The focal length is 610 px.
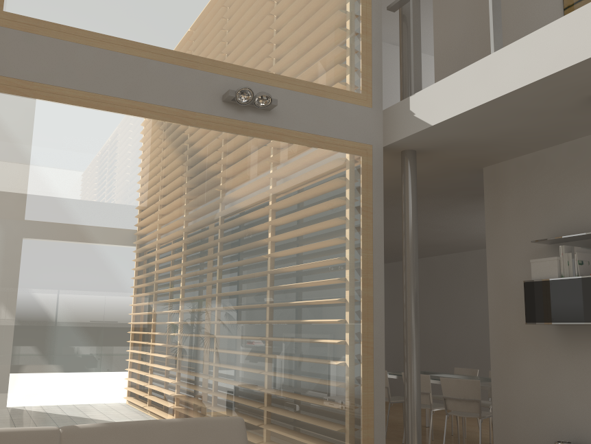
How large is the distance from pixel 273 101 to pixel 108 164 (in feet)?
3.95

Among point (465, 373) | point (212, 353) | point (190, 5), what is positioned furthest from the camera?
point (465, 373)

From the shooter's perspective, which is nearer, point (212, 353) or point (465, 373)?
point (212, 353)

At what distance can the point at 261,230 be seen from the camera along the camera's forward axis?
4157 mm

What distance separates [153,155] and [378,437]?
2.51 metres

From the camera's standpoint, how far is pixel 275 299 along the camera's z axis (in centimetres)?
413

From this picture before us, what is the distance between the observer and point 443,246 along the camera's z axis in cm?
1018

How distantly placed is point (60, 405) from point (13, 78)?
74.7 inches

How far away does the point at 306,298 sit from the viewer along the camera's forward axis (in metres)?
4.24

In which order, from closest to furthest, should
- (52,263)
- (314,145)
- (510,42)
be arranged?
(52,263) → (314,145) → (510,42)

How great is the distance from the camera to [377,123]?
15.6 feet

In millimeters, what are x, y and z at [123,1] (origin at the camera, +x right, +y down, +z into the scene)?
(-1116, -1424, 3936)

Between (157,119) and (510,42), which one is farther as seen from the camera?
(510,42)

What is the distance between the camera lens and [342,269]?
4.41m

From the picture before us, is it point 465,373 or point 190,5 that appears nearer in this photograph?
point 190,5

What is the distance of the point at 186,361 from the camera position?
378 centimetres

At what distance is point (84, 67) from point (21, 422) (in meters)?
2.10

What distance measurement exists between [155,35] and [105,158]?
0.92m

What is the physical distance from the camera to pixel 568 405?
4.32 meters

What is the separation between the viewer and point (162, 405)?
3.67m

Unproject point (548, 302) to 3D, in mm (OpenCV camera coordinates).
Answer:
(1748, 560, 4203)

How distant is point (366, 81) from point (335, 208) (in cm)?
108

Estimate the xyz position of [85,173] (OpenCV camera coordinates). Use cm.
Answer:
(-127, -29, 366)
